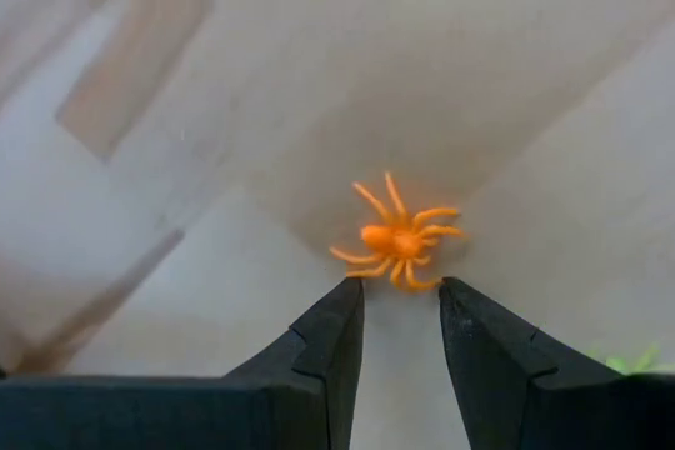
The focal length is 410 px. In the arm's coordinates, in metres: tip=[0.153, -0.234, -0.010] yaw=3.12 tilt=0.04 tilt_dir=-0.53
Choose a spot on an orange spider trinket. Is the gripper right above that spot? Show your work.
Orange spider trinket: at (396, 238)
Going straight down, the gripper lands at: (405, 294)
Error right in the image: about -0.003 m
Error up in the image: about 0.018 m
Image right, in the arm's axes = (cos(yaw), sin(yaw)) = (cos(3.12), sin(3.12)) = (-1.000, 0.022)
Image up, in the arm's axes = (-sin(yaw), cos(yaw)) = (-0.022, -1.000)
Move = error right * image right + error up * image up = -0.003 * (-1.000, 0.022) + 0.018 * (-0.022, -1.000) = (0.003, -0.018) m
Target = tip + move = (0.153, -0.234) + (0.003, -0.018) = (0.156, -0.252) m
Length of the move = sqrt(0.003^2 + (-0.018)^2) = 0.018 m
Lined up (within 0.02 m)? 0.018 < 0.02, so yes
